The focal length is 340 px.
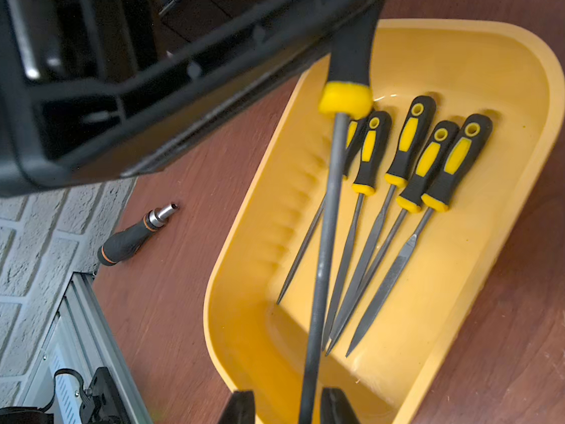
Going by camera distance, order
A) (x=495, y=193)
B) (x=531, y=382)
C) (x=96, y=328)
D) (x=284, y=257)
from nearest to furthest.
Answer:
(x=531, y=382), (x=495, y=193), (x=284, y=257), (x=96, y=328)

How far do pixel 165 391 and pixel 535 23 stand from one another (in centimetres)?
44.3

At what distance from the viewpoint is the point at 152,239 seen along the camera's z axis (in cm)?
46.3

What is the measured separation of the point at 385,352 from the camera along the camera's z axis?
226 mm

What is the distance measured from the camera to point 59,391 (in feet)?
1.645

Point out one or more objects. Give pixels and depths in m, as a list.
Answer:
- black screwdriver [136, 235]: 0.455 m

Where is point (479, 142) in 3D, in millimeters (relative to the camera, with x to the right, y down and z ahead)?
(125, -41, 212)

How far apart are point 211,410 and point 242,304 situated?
11.7cm

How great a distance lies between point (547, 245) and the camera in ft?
0.607

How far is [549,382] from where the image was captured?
0.171 meters

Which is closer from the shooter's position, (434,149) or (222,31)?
(222,31)

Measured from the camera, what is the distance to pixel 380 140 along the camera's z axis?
0.256 meters

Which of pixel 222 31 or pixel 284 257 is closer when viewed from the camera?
pixel 222 31

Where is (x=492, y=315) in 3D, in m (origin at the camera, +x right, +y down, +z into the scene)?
(0.123, 0.056, 0.193)

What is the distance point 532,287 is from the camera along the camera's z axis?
185mm

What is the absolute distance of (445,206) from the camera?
0.714 feet

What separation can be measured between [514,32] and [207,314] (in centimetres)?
24.7

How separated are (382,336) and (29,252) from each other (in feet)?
1.794
